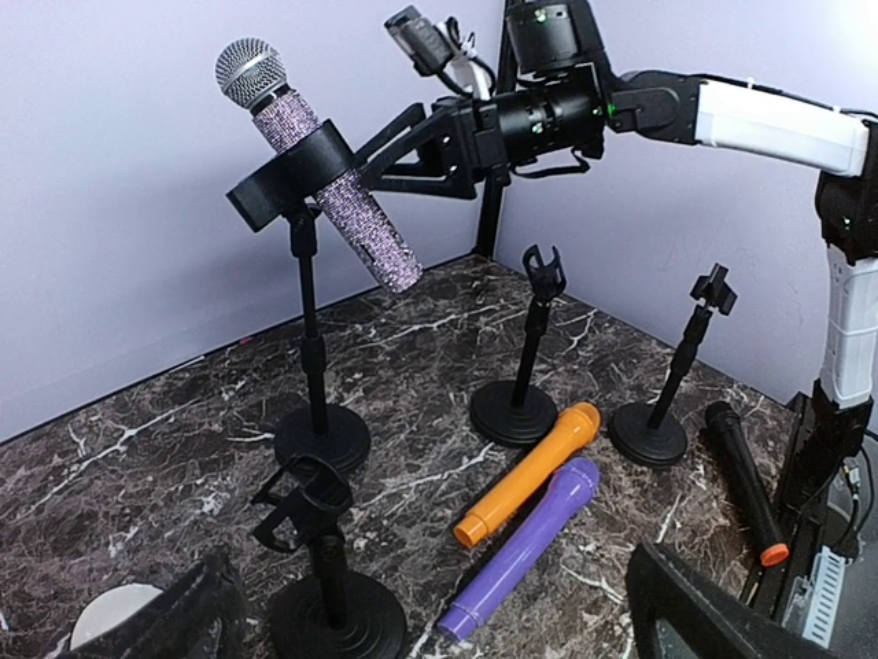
Operator: How far do I need to slide sideways to line up with the purple microphone at [571, 490] in cm?
Robot: right by 13.7
Operator: Looking down the gripper's axis, how far ahead of the tips is the purple microphone at [571, 490] in cm?
Robot: 26.9
